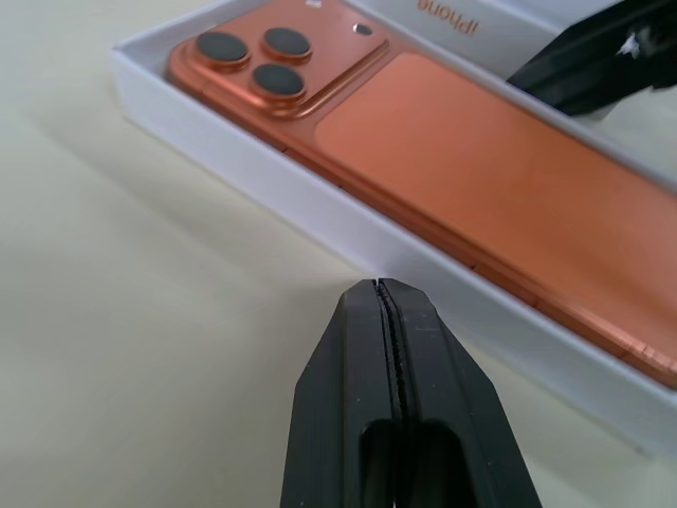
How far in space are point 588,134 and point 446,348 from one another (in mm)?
115

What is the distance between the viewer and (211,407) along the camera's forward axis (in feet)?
0.270

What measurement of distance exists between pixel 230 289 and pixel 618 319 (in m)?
0.090

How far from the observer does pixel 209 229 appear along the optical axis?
106 mm

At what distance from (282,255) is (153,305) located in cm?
3.2

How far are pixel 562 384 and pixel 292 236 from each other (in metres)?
0.077

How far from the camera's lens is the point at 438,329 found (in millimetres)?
73

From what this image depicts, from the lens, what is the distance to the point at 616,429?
10.2cm

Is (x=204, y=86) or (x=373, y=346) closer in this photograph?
(x=373, y=346)

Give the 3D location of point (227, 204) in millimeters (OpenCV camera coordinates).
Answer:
(-29, -14, 112)

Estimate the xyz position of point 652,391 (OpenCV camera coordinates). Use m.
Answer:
(0.069, 0.029, 0.089)

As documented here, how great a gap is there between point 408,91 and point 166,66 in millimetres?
72

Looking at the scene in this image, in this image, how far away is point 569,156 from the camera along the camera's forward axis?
0.131 metres

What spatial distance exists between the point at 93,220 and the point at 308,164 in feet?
0.177

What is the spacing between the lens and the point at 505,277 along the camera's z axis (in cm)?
9.6

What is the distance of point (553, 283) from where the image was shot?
95 millimetres

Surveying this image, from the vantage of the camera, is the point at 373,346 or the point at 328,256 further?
the point at 328,256

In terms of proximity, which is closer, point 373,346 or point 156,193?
point 373,346

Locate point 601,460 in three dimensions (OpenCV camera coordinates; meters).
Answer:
(0.062, 0.048, 0.095)

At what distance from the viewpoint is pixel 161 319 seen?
9.1 cm

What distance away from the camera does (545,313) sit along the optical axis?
3.74 inches
